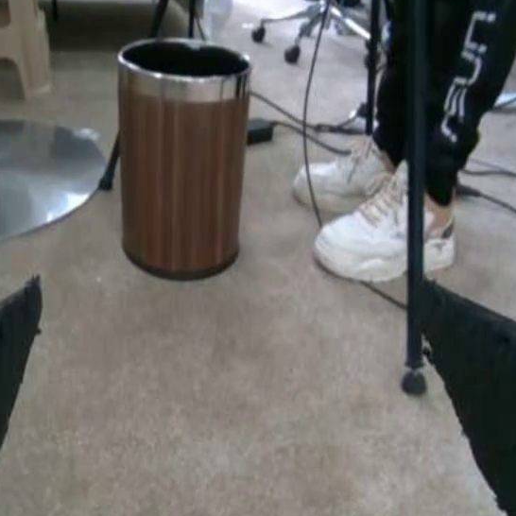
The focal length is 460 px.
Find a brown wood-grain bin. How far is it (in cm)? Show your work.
Location: (181, 158)
Edge pixels: (119, 158), (243, 160)
Apparent size = √((243 − 119)² + (160 − 158)²) = 124 px
Real size ≈ 21.1 cm
Distance = focal length × real size / apparent size = 460 × 21.1 / 124 = 78.3 cm
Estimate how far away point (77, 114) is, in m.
1.414
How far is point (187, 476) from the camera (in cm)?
53.6
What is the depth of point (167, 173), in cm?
73.3
